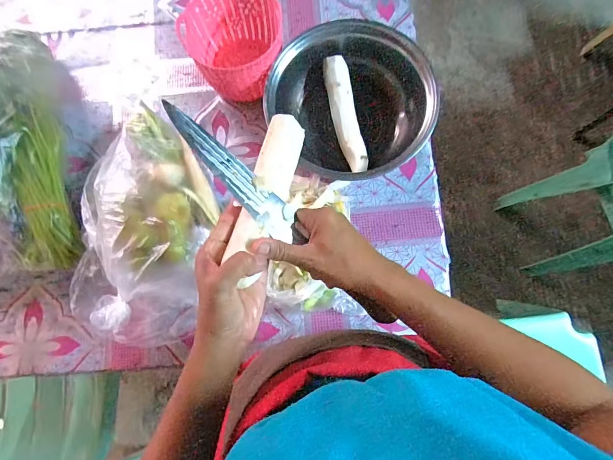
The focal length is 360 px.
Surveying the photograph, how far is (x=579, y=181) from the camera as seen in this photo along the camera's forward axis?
3.270ft

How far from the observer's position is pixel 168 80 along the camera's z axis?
705 mm

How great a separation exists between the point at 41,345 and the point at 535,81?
1715 millimetres

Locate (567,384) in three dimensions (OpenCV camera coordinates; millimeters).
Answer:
(210, 124, 287)

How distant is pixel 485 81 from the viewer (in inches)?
55.76

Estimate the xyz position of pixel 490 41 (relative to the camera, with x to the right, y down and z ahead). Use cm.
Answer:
(74.5, -76.2, 143.6)

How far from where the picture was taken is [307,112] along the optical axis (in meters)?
0.674

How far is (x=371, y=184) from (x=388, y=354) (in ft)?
1.226

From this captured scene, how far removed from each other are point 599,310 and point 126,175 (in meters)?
1.435

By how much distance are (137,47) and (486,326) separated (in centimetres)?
79.5

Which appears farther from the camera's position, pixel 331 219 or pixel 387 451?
pixel 331 219

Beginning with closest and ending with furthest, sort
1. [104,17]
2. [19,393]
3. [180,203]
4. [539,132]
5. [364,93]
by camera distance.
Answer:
[180,203]
[364,93]
[104,17]
[19,393]
[539,132]

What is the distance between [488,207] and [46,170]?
1.270m

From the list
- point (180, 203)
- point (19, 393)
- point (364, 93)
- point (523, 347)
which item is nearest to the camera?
point (523, 347)

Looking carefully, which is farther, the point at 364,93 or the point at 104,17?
the point at 104,17

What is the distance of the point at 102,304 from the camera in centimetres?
55.8

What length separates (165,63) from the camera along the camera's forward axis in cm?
71.8

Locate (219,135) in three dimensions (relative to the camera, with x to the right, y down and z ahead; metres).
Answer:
(-0.166, -0.182, 0.683)

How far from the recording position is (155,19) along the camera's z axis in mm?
730

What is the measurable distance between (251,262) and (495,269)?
1.193m

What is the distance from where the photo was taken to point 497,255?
1262 millimetres

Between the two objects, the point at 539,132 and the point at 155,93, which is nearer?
the point at 155,93

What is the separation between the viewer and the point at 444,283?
1.993 feet
